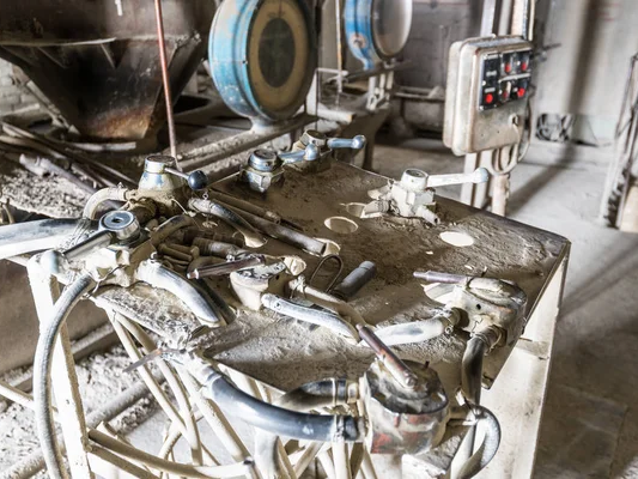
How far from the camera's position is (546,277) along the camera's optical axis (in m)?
1.04

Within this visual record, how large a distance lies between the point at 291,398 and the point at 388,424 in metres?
0.12

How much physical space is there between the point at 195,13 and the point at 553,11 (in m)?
2.19

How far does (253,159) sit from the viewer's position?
4.01 ft

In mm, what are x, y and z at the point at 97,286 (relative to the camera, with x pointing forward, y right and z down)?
(850, -320, 68)

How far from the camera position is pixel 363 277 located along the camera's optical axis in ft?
3.14

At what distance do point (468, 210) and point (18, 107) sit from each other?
11.4 feet

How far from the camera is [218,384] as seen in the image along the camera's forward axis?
693 mm

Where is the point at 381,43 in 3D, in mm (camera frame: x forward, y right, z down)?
(3328, 353, -1109)

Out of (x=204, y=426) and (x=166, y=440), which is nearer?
(x=166, y=440)

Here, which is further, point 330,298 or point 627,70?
point 627,70

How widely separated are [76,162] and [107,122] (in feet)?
1.34

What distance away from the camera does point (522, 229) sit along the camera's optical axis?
3.95ft

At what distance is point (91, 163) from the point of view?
7.09 ft

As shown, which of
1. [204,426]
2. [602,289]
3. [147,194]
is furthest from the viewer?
[602,289]

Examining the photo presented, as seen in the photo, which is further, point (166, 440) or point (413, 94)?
point (413, 94)

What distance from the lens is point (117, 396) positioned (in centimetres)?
196

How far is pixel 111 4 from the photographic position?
2.35m

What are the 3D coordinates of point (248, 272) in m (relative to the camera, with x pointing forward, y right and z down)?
(0.85, -0.10, 0.05)

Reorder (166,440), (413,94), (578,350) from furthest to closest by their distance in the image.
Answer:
(413,94), (578,350), (166,440)

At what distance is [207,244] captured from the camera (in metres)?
0.94

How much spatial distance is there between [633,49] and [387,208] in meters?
2.84

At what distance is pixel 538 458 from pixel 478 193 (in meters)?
1.69
